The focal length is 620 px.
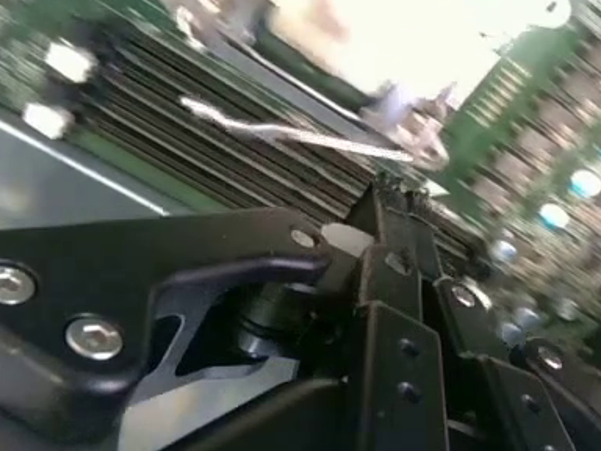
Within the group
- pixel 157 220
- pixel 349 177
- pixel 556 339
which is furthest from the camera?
pixel 556 339

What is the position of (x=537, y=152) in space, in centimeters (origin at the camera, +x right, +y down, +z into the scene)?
(7.5, -2.3, 19.3)

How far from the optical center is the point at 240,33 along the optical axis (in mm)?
182

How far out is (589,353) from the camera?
23.3 centimetres

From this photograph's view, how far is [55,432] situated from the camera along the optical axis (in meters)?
0.069

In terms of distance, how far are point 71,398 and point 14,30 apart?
161 millimetres

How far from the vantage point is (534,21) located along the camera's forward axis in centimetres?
17.6

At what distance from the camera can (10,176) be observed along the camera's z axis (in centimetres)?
20.1

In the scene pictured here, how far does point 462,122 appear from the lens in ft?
0.639

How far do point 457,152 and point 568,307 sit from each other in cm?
8.0

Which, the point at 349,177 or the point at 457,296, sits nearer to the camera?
the point at 457,296

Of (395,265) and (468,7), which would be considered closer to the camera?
(395,265)

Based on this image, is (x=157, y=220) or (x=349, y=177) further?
(x=349, y=177)

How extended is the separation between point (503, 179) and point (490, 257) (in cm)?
2.9

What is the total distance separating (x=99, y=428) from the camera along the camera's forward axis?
70 mm

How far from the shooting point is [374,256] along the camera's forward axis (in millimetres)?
117

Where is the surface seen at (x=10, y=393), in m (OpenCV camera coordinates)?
(-0.031, 0.018, 0.068)

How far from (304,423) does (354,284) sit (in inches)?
1.63

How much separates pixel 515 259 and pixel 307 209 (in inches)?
3.03

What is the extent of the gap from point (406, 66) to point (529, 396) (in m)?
0.116

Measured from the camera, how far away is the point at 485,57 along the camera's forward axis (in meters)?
0.181

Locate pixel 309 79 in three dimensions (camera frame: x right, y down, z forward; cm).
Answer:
(0.3, -4.4, 19.0)

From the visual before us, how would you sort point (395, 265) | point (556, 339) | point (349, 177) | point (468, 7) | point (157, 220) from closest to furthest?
point (157, 220)
point (395, 265)
point (468, 7)
point (349, 177)
point (556, 339)
